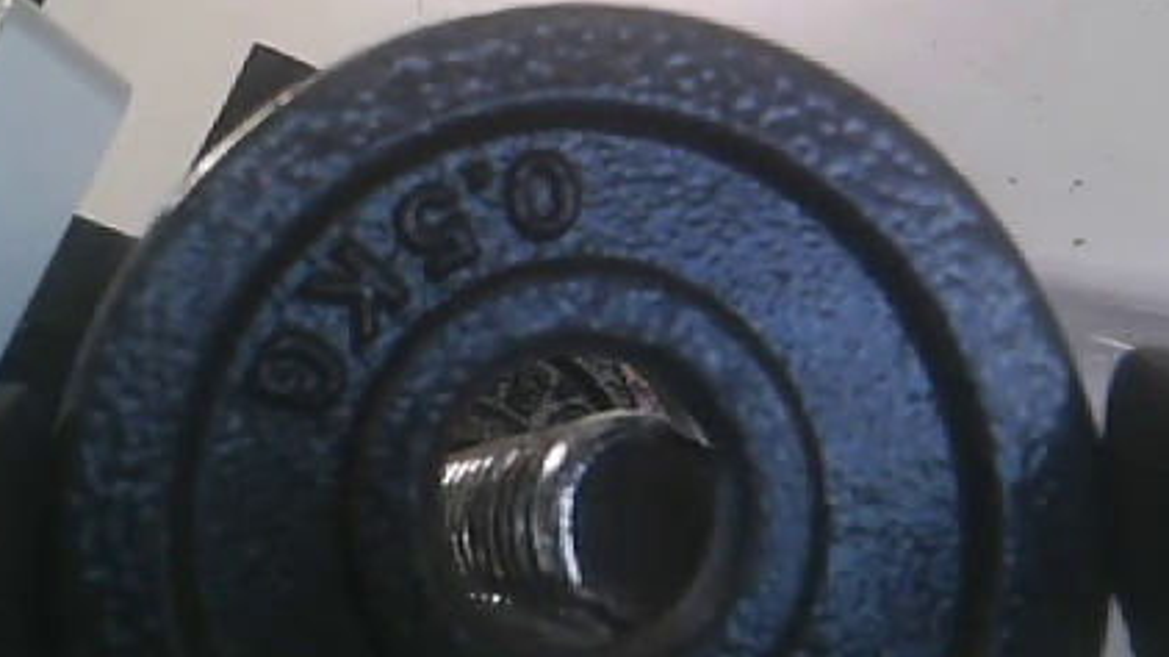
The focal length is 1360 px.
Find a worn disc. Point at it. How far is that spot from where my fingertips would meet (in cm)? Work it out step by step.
Where the fingertips would meet: pixel (553, 522), depth ≈ 12.0 cm
Worn disc: pixel (652, 192), depth ≈ 10.2 cm
Ahead = object depth - fingertip depth = 10.2 - 12.0 = -1.8 cm
Right of the fingertips ≈ 0.7 cm
Down from the fingertips ≈ -3.0 cm
Total distance = sqrt(ahead^2 + right^2 + down^2) = sqrt((-1.8)^2 + 0.7^2 + (-3.0)^2) = 3.6 cm
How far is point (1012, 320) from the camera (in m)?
0.104
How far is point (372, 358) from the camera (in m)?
0.101
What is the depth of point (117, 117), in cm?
20.6
